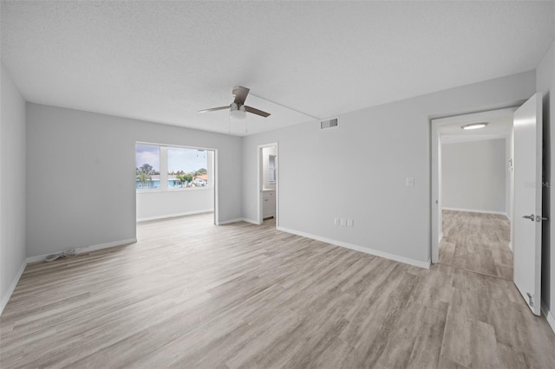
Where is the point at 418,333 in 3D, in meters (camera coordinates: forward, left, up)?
(1.79, -1.21, -1.28)

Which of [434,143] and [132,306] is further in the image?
[434,143]

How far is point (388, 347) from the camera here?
1.65 meters

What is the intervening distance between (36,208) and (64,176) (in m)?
0.62

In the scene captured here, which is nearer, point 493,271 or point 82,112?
point 493,271

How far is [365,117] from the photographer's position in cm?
369

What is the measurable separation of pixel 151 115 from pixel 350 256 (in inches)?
178

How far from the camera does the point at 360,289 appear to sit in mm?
2498

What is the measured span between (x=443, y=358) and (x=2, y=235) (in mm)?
4250

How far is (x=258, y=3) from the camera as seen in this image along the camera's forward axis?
145 cm

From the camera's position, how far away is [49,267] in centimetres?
317

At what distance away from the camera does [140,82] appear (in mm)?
2672

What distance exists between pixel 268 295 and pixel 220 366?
3.08 feet

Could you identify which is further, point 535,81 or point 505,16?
point 535,81

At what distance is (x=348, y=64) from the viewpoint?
2258 mm

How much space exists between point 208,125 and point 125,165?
190cm

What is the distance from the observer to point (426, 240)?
308 cm

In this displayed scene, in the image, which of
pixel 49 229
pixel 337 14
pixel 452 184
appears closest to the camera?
pixel 337 14

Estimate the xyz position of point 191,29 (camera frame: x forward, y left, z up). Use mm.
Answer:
(1706, 702, 1266)

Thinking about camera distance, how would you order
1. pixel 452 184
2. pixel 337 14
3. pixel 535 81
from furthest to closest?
1. pixel 452 184
2. pixel 535 81
3. pixel 337 14

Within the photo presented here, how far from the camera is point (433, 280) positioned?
2.71 m

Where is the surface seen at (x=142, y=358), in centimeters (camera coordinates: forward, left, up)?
(155, 100, -129)

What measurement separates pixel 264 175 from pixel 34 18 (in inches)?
233
